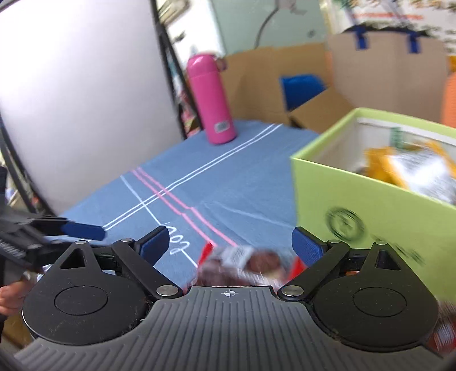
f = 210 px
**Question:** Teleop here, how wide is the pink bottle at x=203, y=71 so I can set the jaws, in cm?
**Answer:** ~6.5 centimetres

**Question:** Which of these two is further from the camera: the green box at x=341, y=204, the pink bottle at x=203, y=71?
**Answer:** the pink bottle

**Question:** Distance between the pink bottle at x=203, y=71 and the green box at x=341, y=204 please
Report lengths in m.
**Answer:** ~0.366 metres

